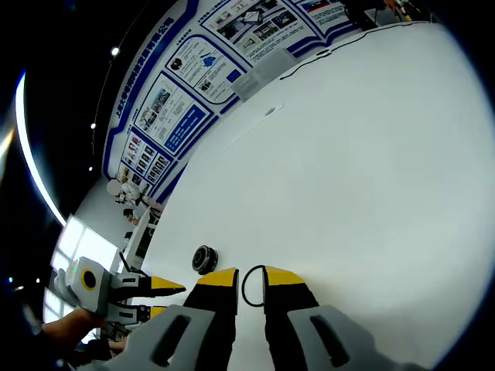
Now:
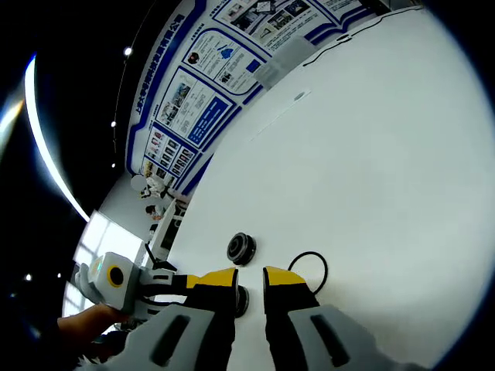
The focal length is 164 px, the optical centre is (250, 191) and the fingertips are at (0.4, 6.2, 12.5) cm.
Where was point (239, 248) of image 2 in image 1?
[202, 259]
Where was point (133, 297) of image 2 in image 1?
[106, 300]
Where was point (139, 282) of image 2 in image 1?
[111, 286]
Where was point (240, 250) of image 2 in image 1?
[203, 261]
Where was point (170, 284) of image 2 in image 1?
[137, 286]
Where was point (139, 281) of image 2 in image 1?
[111, 285]
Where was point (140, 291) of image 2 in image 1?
[112, 295]
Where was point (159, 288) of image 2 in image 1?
[128, 291]
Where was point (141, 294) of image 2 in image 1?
[114, 298]
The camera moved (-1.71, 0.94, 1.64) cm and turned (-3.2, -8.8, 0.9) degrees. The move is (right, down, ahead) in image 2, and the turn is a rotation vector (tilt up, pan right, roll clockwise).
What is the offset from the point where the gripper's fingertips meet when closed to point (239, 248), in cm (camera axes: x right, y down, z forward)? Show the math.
Same point in image 1: (202, 259)
Lens distortion: small
Corrected for the turn = (202, 259) rotated by (3.2, 8.8, -0.9) degrees = (230, 247)
Disparity in x = 230 − 239 = -9 px, too small to triangulate
Depth by eye ≈ 19.9 cm
Right of the camera ≈ -1.4 cm
Down from the camera ≈ 7.3 cm
Offset = (right, down, depth) − fingertips = (-1.4, 7.3, 19.9) − (0.4, 6.2, 12.5) = (-1.8, 1.1, 7.4) cm
Between the fingers? no
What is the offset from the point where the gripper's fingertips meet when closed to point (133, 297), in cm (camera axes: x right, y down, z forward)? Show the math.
Same point in image 1: (106, 300)
Lens distortion: too large to triangulate
Depth by eye ≈ 13.4 cm
Right of the camera ≈ -14.9 cm
Down from the camera ≈ 13.4 cm
Offset = (right, down, depth) − fingertips = (-14.9, 13.4, 13.4) − (0.4, 6.2, 12.5) = (-15.3, 7.2, 0.9) cm
Between the fingers? no
